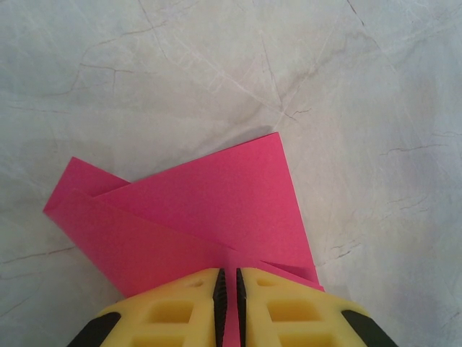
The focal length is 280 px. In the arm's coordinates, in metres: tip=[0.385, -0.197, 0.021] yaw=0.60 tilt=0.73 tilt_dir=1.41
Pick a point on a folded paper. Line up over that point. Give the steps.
Folded paper: pixel (208, 210)
Going straight down, the gripper lands at: (228, 281)
Gap right in the picture ≈ -0.008 m
Gap up in the picture ≈ 0.024 m
Picture right, in the arm's axes = (cos(yaw), sin(yaw)) = (cos(0.60), sin(0.60)) = (0.825, 0.565)
Picture up, in the arm's axes = (-sin(yaw), cos(yaw)) = (-0.565, 0.825)
Move = gap right · picture right + gap up · picture up = -0.008 · (0.825, 0.565) + 0.024 · (-0.565, 0.825) = (-0.020, 0.015) m
Target = tip + move = (0.385, -0.197) + (-0.020, 0.015) = (0.365, -0.182) m
Length of the move = √((-0.020)² + 0.015²) = 0.025 m
Already lined up (within 0.02 m)? 0.025 ≥ 0.02, so no
